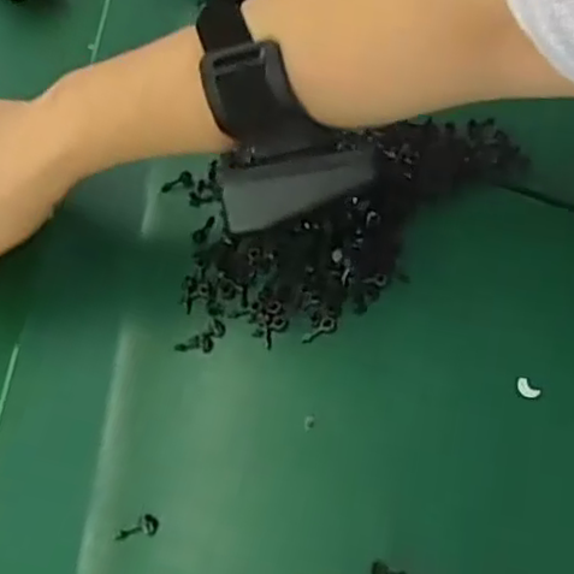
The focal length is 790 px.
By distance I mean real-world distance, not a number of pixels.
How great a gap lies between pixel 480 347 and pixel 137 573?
173 millimetres

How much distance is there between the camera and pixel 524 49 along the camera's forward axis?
29.7 cm

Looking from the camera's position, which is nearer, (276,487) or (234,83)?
(234,83)

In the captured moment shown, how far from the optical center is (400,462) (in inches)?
13.82

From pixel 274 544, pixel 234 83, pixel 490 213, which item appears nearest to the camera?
pixel 234 83

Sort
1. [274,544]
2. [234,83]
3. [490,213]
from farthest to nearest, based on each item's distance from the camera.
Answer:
[490,213], [274,544], [234,83]

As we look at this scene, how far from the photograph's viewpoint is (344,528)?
1.122 feet

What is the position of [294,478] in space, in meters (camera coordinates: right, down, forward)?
(0.005, 0.080, 0.356)

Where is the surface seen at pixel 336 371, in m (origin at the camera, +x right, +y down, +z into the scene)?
(0.024, 0.037, 0.373)

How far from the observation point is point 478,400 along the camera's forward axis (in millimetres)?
357

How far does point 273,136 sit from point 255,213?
35mm

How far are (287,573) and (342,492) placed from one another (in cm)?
3.7

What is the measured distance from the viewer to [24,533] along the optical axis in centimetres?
37.1

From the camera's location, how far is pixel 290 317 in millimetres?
389

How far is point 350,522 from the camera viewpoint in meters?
0.343

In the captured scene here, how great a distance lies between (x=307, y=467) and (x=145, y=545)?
7.2 centimetres

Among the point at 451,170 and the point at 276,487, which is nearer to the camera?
the point at 276,487

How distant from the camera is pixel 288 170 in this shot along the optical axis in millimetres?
341

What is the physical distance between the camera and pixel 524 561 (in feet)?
1.063

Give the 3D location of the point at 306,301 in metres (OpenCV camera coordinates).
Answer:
(0.011, 0.006, 0.390)

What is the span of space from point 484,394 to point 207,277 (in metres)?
0.145

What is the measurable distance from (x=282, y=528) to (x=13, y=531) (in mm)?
117
